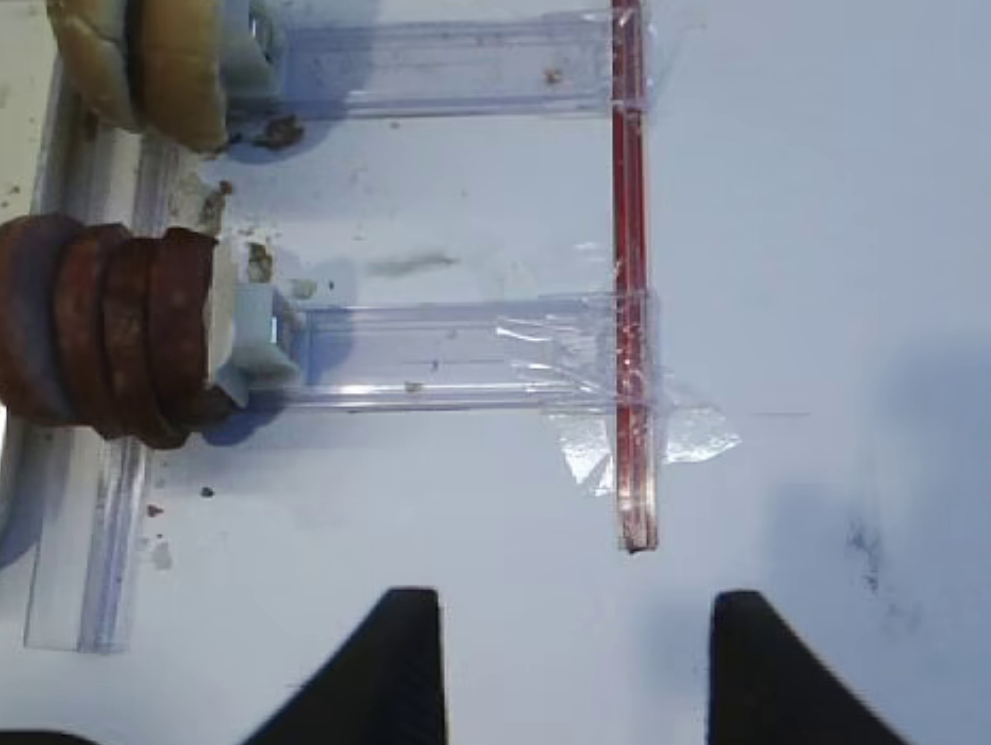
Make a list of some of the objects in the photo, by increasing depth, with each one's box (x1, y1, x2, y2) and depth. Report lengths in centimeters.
clear plastic channel: [23, 119, 179, 656], 32.8 cm
clear plastic channel: [251, 294, 653, 413], 34.4 cm
clear plastic channel: [232, 11, 634, 121], 37.5 cm

